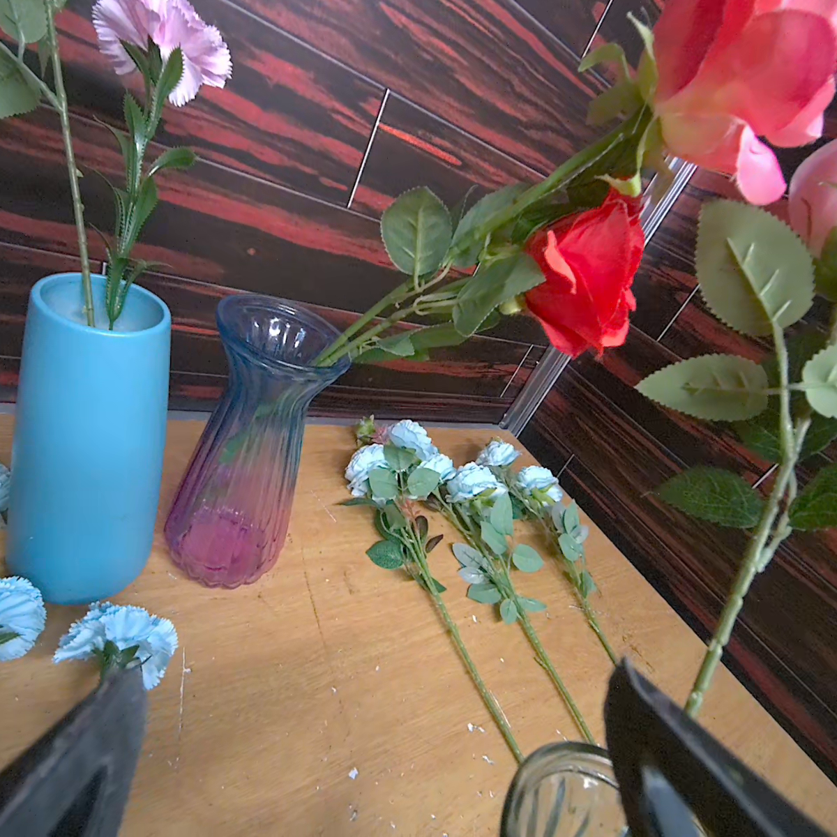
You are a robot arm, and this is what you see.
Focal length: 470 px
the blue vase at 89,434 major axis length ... 8.6 inches
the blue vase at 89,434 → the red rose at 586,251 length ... 10.9 inches
